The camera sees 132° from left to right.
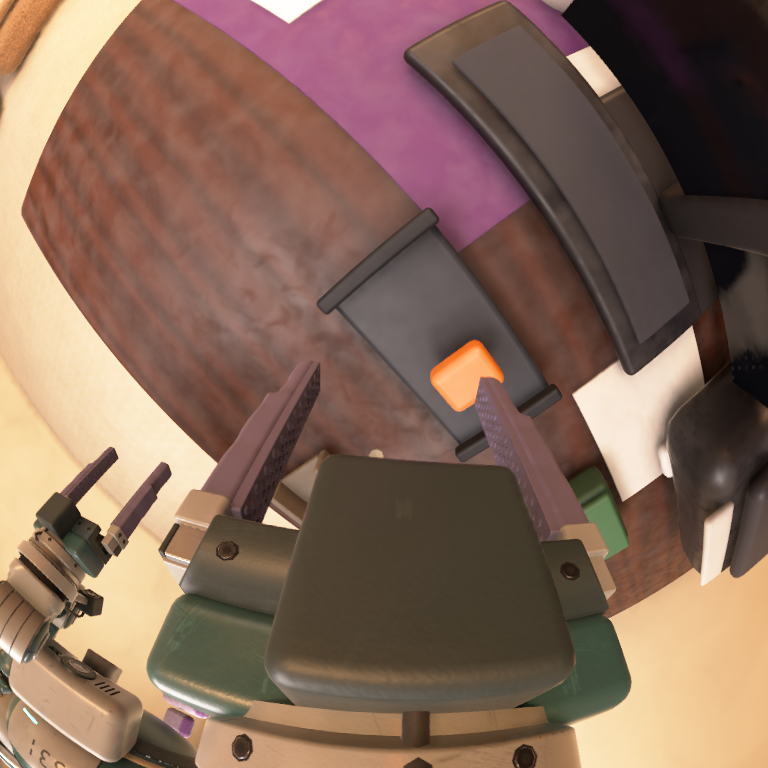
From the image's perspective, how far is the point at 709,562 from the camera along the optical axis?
279mm

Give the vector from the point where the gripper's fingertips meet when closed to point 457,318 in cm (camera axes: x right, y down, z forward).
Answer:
(5.9, -6.0, 12.7)

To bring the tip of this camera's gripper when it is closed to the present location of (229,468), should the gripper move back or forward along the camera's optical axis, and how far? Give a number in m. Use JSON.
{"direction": "back", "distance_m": 0.081}

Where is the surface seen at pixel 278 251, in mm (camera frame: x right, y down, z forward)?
(-107, -135, 309)

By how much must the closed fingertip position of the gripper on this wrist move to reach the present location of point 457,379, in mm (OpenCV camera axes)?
(54, -4, 106)

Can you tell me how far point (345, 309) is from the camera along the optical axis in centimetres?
29.9

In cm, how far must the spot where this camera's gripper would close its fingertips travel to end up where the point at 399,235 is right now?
14.6

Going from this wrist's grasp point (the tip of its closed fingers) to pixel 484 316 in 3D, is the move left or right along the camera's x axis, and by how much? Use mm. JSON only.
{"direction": "right", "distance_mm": 84}

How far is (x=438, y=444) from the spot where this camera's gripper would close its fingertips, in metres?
0.248

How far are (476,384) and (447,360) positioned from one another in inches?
1.27

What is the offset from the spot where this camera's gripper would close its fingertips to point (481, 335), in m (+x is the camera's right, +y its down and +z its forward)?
(0.083, -0.045, 0.132)

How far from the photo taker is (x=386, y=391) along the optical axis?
14.60 inches

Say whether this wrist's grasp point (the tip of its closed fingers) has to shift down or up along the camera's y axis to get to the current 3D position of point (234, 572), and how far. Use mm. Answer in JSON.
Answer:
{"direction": "down", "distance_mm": 34}

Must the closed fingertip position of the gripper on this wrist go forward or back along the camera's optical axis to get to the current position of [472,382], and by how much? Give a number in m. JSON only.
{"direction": "forward", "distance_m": 0.106}

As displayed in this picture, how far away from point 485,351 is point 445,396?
0.170 feet

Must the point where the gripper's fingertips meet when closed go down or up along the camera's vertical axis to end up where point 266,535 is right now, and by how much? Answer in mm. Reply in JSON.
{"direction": "down", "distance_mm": 30}

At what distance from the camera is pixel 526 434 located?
11.6cm

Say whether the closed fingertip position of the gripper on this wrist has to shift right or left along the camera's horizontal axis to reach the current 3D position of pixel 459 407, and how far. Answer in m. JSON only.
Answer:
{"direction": "right", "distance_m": 0.058}

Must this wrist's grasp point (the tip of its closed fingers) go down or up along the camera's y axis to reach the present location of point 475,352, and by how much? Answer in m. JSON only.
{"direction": "up", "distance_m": 0.025}

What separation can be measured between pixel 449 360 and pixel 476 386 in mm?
32
